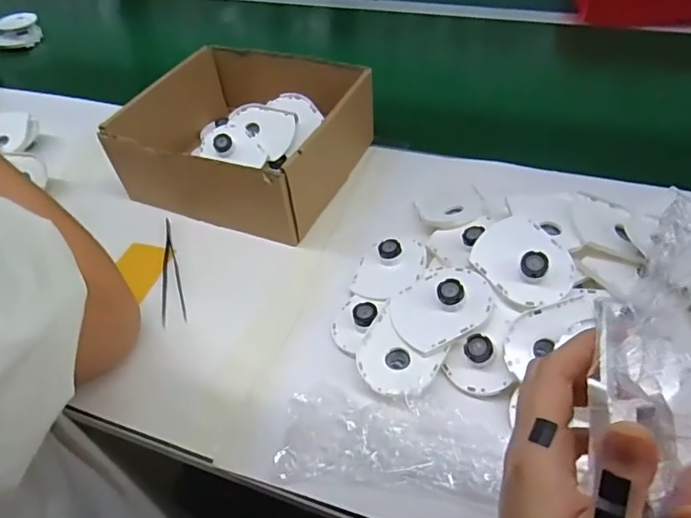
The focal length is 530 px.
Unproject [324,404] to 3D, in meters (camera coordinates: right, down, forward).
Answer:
(-0.015, 0.103, 0.373)

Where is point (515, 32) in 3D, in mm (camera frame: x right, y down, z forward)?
(538, -714, 1664)

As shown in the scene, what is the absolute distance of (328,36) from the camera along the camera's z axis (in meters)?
2.547

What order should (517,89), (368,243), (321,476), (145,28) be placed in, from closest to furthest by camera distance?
(321,476), (368,243), (517,89), (145,28)

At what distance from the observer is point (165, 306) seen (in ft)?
1.488

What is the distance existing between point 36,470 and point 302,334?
0.221 m

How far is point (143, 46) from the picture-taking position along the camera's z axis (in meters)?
2.619

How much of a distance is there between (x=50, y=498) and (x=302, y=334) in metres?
0.228

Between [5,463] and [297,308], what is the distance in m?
0.228

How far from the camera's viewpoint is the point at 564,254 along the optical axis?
15.66 inches

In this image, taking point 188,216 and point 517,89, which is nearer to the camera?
point 188,216

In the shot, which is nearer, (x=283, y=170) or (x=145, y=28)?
(x=283, y=170)

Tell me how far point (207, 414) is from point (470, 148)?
1.904 meters

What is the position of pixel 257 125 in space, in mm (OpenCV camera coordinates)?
(-95, -144, 570)

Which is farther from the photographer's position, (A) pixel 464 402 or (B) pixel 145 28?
(B) pixel 145 28

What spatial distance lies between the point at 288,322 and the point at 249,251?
0.312ft

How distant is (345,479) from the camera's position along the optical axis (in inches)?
13.41

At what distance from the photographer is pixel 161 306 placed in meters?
0.453

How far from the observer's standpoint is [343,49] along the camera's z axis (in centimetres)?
253.8

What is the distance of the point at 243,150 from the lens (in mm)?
556

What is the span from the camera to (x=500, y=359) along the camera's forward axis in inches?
14.39

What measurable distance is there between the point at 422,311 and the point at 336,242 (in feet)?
0.422

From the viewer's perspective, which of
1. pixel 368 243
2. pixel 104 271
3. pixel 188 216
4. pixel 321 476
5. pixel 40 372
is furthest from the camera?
pixel 188 216
